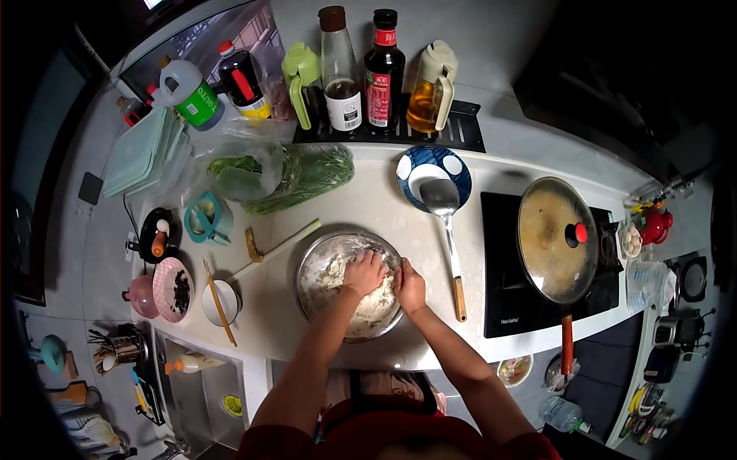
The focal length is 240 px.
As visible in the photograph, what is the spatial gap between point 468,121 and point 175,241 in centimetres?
90.9

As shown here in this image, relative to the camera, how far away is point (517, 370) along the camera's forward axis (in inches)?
41.03

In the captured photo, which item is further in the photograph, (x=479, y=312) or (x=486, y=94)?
(x=479, y=312)

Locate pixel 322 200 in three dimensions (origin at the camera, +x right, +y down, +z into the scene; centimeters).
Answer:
(-12.6, -8.7, 64.5)

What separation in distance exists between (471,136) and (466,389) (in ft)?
1.66

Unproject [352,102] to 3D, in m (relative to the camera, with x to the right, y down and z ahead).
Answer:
(-0.027, -0.223, 0.362)

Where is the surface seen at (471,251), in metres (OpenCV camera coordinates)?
(0.289, 0.055, 0.619)

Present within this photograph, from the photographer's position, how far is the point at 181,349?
0.57 m

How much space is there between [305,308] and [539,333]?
2.336 ft

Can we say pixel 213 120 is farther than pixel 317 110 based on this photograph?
Yes

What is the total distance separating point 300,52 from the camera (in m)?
0.29

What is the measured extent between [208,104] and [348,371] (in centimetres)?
84.6

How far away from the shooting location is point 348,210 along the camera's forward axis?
648mm

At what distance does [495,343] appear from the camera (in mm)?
553

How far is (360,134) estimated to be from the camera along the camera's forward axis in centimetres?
46.0

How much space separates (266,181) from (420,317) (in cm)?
43.2

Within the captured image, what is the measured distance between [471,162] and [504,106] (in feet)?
0.80

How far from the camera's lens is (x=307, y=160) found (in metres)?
0.60

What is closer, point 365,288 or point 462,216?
point 365,288

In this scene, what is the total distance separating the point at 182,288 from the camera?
0.55 m

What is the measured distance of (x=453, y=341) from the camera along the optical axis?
1.318 ft
